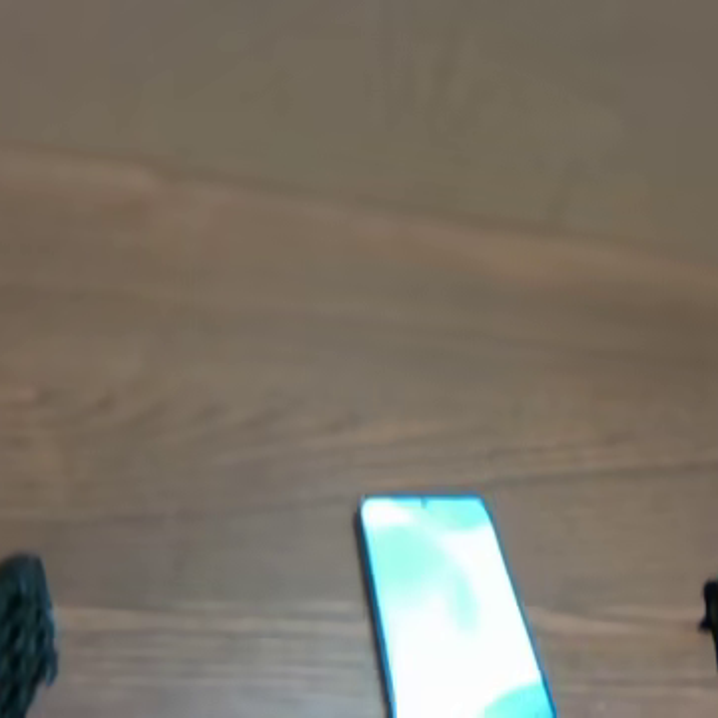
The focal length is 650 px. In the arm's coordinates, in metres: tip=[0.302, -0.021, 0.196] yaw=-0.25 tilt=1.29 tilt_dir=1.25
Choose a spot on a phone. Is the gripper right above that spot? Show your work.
Phone: pixel (459, 665)
Where the gripper would land: below the picture
Gap right in the picture ≈ 0.095 m
Gap up in the picture ≈ 0.076 m
Picture right, in the arm's axes = (cos(yaw), sin(yaw)) = (cos(-0.25), sin(-0.25)) = (0.969, -0.247)
Picture up, in the arm's axes = (-sin(yaw), cos(yaw)) = (0.247, 0.969)
Move = gap right × picture right + gap up × picture up = 0.095 × (0.969, -0.247) + 0.076 × (0.247, 0.969) = (0.111, 0.050) m
New position = tip + move = (0.302, -0.021) + (0.111, 0.050) = (0.413, 0.029) m
Distance to move = √(0.111² + 0.050²) = 0.122 m
Lined up (within 0.02 m)? 0.122 ≥ 0.02, so no
